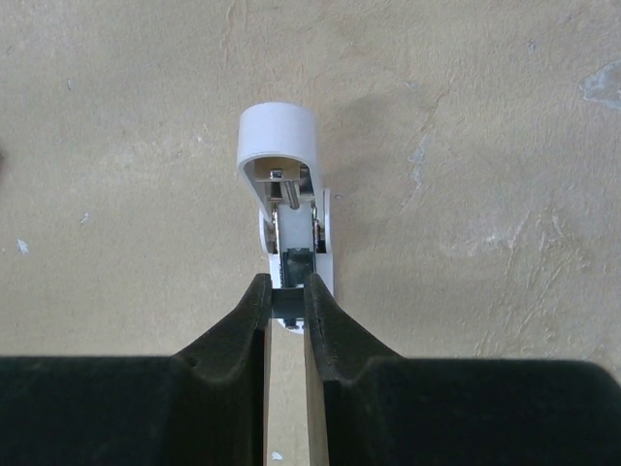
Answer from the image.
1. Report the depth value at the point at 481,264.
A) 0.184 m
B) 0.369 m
A
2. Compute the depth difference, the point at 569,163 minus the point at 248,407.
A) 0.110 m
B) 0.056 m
A
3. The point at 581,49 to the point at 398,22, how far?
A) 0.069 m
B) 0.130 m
A
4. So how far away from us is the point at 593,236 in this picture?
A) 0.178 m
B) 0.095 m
A
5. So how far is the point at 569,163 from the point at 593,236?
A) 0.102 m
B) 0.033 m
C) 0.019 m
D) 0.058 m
B
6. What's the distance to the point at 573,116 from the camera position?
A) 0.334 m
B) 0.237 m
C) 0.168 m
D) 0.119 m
C
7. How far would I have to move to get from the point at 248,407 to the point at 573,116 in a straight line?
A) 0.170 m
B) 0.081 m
A
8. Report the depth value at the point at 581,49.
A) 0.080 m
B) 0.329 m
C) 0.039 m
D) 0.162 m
D
